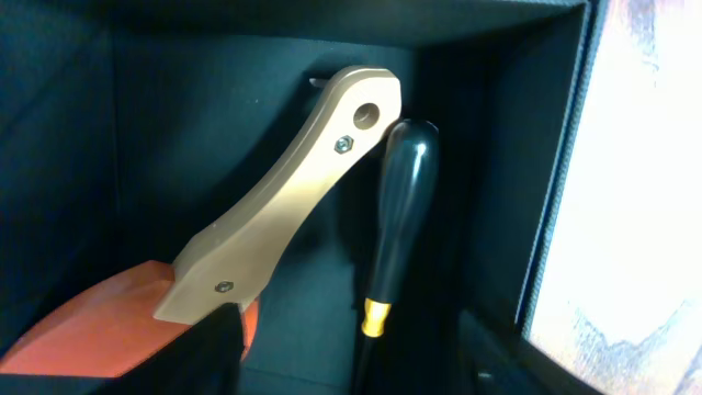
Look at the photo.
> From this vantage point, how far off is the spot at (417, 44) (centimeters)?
It's 13.6 cm away.
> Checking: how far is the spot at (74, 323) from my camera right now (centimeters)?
12.8 cm.
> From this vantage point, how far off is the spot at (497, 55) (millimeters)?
About 134 mm from the camera.
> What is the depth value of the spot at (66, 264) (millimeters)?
Approximately 162 mm.
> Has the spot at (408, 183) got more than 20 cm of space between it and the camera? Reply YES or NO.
NO.
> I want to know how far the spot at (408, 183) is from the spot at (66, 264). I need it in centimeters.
Close to 15.9 cm.
